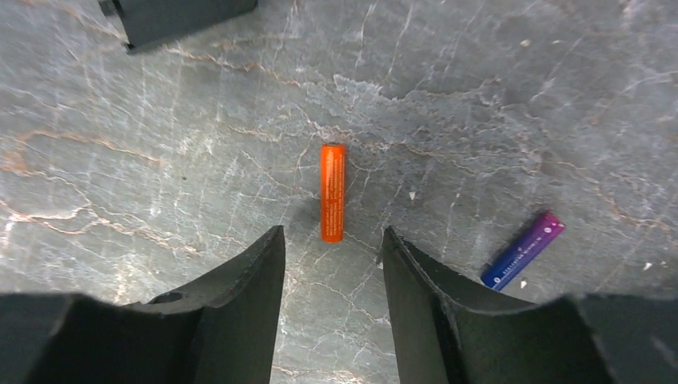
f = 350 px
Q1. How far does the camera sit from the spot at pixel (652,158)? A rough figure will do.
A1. Approx. 15 cm.

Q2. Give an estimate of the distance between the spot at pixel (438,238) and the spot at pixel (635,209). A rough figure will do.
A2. Approx. 9 cm.

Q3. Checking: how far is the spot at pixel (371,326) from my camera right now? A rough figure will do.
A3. Approx. 18 cm.

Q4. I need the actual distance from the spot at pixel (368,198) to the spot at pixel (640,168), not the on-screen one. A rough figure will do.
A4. Approx. 12 cm.

